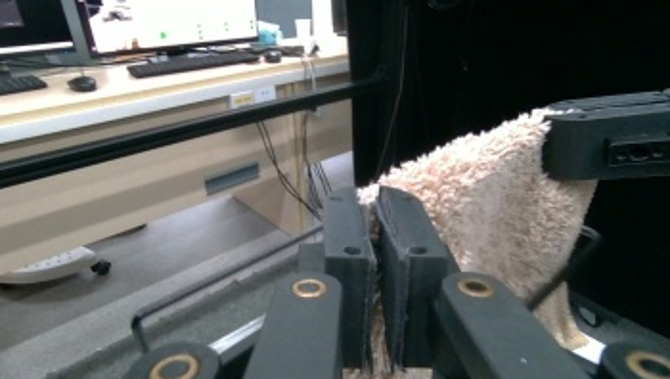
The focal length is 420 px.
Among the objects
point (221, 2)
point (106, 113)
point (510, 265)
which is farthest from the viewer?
point (221, 2)

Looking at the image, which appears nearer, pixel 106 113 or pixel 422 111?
pixel 106 113

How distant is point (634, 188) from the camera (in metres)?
1.084

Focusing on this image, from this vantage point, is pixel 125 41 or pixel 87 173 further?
pixel 125 41

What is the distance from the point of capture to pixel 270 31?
1818 mm

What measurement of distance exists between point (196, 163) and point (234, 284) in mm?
470

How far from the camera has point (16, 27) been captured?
123.2 cm

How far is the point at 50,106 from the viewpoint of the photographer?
1031 mm

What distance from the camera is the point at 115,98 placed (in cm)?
111.2

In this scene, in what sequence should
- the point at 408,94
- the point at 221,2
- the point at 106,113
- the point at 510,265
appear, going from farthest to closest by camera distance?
the point at 221,2, the point at 408,94, the point at 106,113, the point at 510,265

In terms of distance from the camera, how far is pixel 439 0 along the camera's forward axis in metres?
1.277

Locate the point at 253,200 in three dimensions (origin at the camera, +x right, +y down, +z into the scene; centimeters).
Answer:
(-38.7, 5.1, 196.8)

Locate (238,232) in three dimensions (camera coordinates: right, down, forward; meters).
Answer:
(-0.429, 0.191, 1.830)

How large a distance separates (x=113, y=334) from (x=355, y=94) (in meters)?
1.074

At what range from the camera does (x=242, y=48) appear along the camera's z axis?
5.348 feet

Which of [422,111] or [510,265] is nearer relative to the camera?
[510,265]

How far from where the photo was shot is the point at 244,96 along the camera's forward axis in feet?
4.422

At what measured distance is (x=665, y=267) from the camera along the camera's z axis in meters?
1.083

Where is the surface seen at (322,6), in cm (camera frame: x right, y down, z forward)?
(-14.2, -202.8, 464.8)

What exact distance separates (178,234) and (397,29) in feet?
4.054

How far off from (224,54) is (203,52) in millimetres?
96

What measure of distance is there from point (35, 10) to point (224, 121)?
2.599 feet

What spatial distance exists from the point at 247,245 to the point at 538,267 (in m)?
1.649
